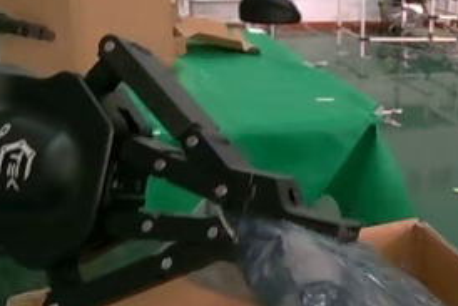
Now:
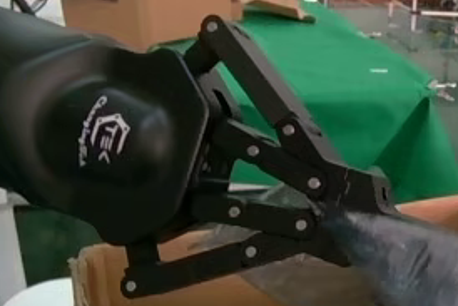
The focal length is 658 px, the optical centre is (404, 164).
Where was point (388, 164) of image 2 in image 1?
[338, 193]
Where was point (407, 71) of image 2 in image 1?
[352, 98]
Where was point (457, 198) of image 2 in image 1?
[398, 223]
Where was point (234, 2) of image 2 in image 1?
[177, 36]
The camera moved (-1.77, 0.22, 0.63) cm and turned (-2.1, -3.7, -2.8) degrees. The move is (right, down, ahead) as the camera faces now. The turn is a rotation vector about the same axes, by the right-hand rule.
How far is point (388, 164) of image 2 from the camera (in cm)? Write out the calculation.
In image 1: (338, 193)
Lens distortion: small
Without the rotation = (338, 193) rotated by (2.1, 3.7, 2.8) degrees = (380, 167)
Disparity in x = 380 - 388 = -8 px, too small to triangulate
Estimated depth ≈ 152.4 cm
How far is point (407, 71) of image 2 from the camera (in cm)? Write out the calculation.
In image 1: (352, 98)
Lens distortion: small
Without the rotation = (352, 98) rotated by (2.1, 3.7, 2.8) degrees = (398, 72)
Disparity in x = 398 - 407 = -9 px, too small to triangulate
Estimated depth ≈ 152.4 cm
